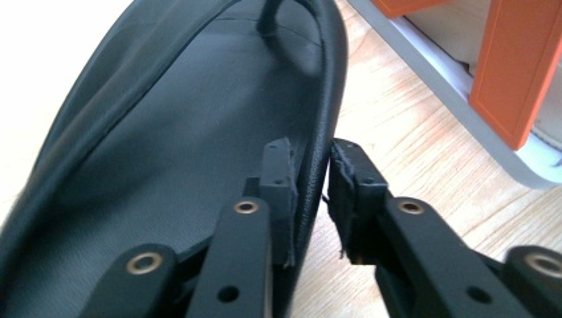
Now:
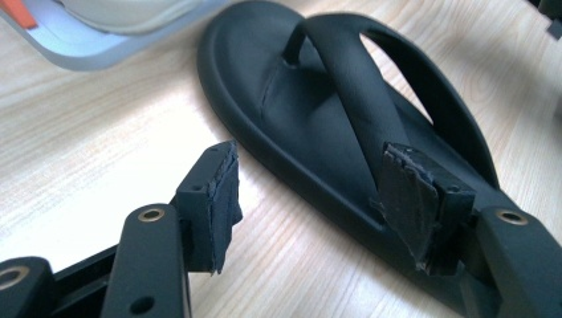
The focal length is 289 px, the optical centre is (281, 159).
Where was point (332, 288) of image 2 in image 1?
out of view
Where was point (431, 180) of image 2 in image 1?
on the gripper
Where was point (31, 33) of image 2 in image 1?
[514, 154]
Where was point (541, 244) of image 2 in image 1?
on the gripper
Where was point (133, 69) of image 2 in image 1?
out of view
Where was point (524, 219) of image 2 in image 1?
on the gripper
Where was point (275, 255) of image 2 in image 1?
out of view
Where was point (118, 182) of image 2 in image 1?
out of view
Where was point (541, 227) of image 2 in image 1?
on the gripper
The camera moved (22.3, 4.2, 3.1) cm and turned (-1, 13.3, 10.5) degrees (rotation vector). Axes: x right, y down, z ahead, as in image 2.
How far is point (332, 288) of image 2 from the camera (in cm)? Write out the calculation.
Match in image 1: out of view, so can't triangulate
Depth ≈ 16.0 cm
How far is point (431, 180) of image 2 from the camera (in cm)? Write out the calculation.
Match in image 1: it moves with the camera, so can't triangulate
Depth ≈ 7.6 cm
